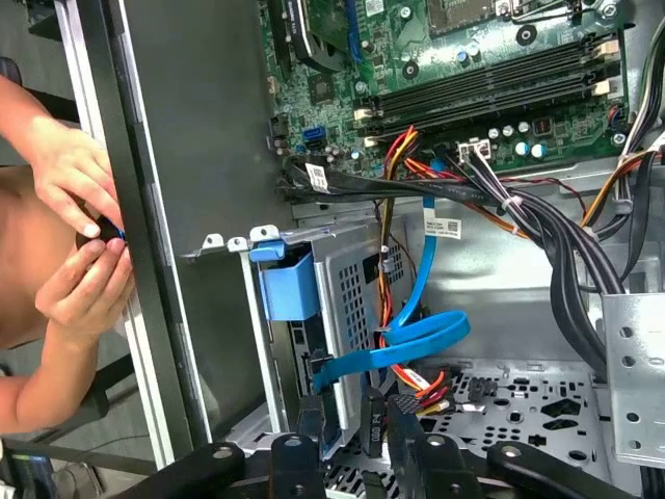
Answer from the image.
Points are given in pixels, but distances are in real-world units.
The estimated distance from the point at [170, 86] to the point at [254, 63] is 12 cm.
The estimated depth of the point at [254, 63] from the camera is 33 cm.
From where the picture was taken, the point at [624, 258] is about 20 cm away.
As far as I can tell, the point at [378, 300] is 27 cm from the camera.
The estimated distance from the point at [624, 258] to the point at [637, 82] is 11 cm.
